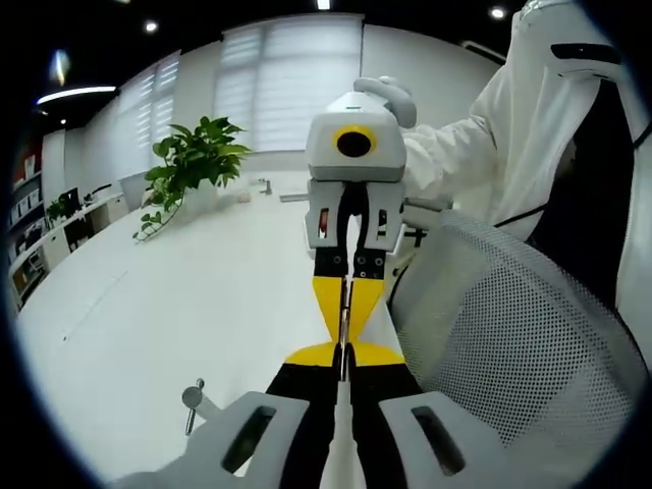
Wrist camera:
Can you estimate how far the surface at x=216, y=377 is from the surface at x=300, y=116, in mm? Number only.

2308

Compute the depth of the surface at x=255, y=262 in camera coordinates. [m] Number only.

0.397

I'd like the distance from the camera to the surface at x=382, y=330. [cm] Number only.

26.2

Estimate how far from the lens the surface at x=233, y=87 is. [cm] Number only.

167.5

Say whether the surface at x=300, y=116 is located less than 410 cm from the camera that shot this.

Yes

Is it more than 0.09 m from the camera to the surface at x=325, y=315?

Yes

